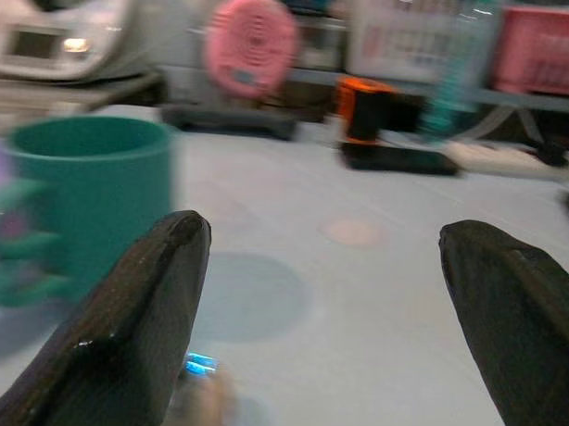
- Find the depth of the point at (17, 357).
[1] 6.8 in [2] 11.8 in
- [1] 6.8 in
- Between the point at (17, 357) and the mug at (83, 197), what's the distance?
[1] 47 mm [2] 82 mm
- [2] 82 mm
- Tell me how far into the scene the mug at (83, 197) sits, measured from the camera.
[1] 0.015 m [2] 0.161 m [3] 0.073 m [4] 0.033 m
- [2] 0.161 m
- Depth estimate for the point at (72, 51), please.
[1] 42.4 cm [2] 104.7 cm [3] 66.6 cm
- [3] 66.6 cm
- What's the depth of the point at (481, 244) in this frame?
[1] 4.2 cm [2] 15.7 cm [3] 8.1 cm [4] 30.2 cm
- [3] 8.1 cm
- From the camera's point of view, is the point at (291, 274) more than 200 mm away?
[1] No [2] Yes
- [2] Yes
